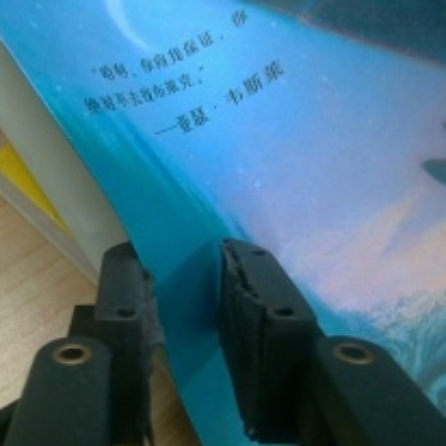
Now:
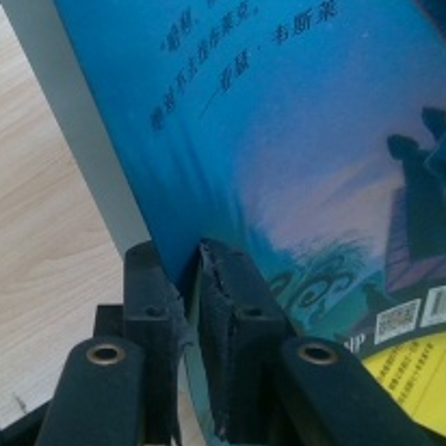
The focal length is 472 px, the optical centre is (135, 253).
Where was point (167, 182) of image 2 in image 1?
moved
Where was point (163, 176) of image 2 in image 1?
moved
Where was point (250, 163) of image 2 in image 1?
moved
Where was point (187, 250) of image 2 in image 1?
moved
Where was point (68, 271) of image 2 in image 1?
out of view
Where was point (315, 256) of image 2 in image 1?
moved
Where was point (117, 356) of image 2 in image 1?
on the gripper
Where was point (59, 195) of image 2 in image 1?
out of view
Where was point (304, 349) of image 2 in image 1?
on the gripper
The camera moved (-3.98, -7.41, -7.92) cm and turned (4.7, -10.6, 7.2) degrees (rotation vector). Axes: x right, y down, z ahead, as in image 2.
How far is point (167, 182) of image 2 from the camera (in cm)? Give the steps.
In image 1: it moved, so can't triangulate
Depth ≈ 9.0 cm
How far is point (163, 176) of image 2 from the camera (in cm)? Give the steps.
In image 1: it moved, so can't triangulate
Depth ≈ 8.9 cm
